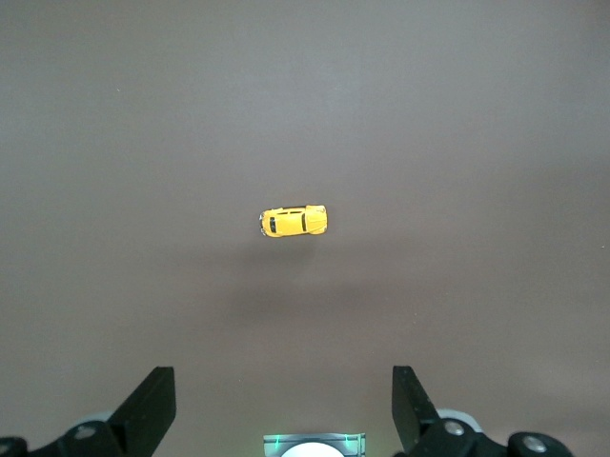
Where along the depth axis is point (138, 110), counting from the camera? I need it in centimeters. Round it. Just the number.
58

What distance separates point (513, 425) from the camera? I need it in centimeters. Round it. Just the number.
70

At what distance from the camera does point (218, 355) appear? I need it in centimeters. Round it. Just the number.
67

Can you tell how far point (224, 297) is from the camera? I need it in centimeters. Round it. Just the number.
65

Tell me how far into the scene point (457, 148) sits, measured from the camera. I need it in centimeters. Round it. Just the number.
60

